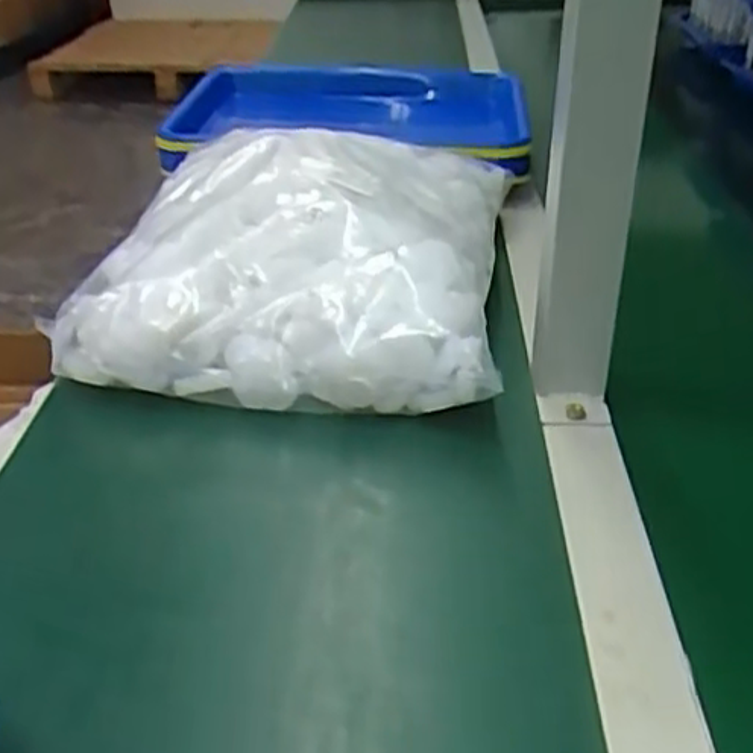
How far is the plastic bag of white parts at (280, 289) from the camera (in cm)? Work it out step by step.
Edge pixels: (49, 330), (488, 342)
True size ≈ 30.7 cm
Size in the image = sqrt((488 - 49)^2 + (342 - 330)^2) = 439 px
Focal length ≈ 930 px
Distance = focal length * true size / size in the image = 930 * 30.7 / 439 = 65.0 cm
